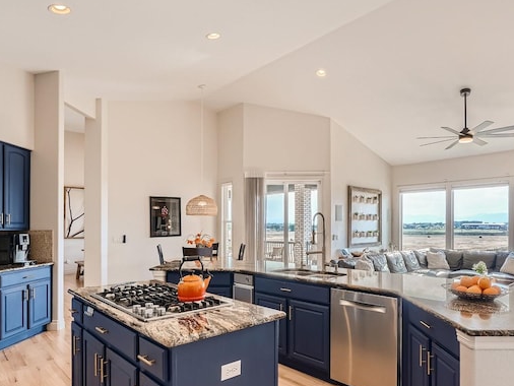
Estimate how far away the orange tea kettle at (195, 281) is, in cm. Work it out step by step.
Opposite edges: (193, 257), (193, 302)
Real span ≈ 25.6 cm
Span in pixels = 302 − 257 = 45 px
Focal length ≈ 360 px
Distance from the camera = focal length × real span / span in pixels = 360 × 25.6 / 45 = 204.8 cm
